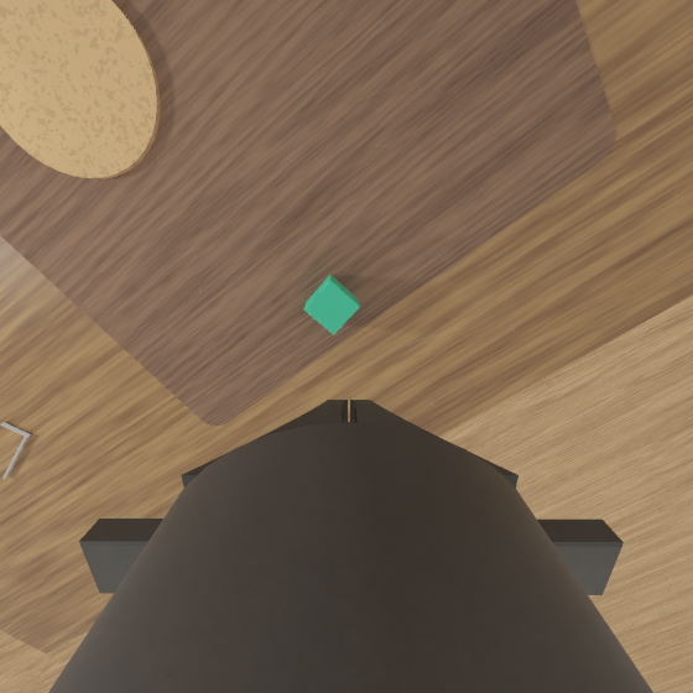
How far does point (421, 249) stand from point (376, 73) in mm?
108

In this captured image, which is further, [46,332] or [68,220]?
[46,332]

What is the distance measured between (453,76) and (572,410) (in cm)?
134.9

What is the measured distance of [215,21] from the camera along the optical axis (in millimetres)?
172

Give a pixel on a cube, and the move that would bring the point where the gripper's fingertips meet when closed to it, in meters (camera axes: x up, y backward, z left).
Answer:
(332,305), offset (0.051, -0.086, 0.011)

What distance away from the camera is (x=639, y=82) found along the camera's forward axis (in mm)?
193

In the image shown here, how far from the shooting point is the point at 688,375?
1.15m

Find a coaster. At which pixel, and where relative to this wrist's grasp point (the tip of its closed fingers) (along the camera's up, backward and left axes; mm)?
[77,86], offset (175, -57, 157)

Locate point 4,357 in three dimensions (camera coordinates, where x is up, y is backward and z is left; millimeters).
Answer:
(-8, -235, 265)

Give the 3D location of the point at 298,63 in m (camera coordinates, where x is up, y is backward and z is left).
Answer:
(0.169, -0.181, 0.028)

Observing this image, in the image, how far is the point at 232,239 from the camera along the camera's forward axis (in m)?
0.21

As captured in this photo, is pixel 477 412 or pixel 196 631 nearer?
pixel 196 631

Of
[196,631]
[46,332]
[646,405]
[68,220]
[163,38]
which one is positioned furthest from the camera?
[646,405]

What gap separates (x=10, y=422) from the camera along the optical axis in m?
0.26

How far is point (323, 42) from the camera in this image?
7.01 inches

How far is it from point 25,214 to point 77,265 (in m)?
0.04

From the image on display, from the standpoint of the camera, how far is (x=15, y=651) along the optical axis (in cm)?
152.4

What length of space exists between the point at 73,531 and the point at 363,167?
42.5 cm

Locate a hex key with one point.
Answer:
(20, 447)

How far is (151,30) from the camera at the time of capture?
0.17 m
